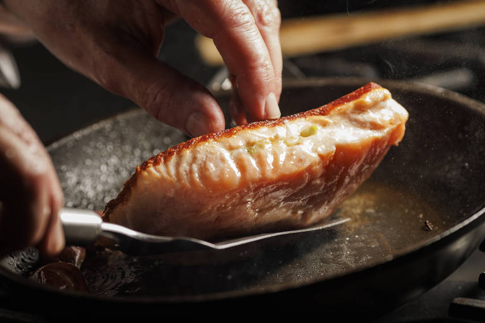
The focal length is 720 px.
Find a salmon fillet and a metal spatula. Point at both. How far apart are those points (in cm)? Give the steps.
Salmon fillet: pixel (263, 171), depth ≈ 35.4 cm
Metal spatula: pixel (150, 243), depth ≈ 33.7 cm
Offset across the image ≈ 6.3 cm
Depth offset = 35.4 - 33.7 = 1.7 cm
Total distance = √(offset across the image² + depth offset²) = √(6.3² + 1.7²) = 6.5 cm
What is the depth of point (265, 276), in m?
0.373
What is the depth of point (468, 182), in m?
0.418
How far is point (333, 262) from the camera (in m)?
0.376
